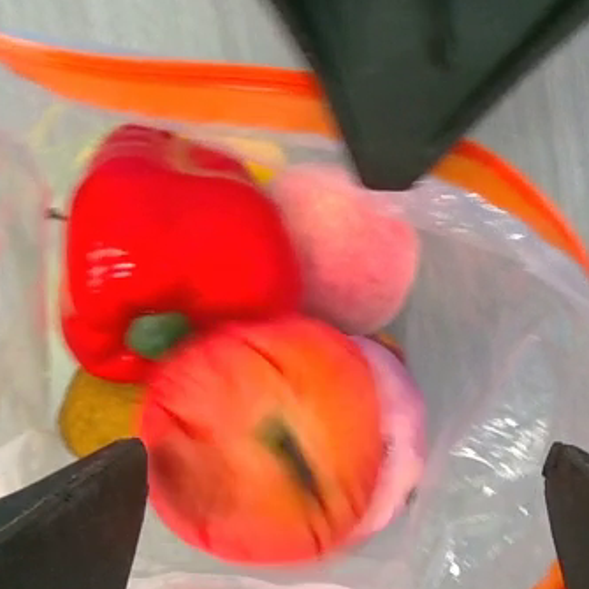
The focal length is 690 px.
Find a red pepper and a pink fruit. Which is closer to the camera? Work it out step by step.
Red pepper: at (169, 245), depth ≈ 18.4 cm
Pink fruit: at (345, 245), depth ≈ 24.7 cm
Comparison: 18.4 < 24.7
Closer: red pepper
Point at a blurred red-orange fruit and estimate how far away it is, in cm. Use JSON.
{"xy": [257, 438], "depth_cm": 15.4}
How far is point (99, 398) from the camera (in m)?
0.233
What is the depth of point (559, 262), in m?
0.140
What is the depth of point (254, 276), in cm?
19.5
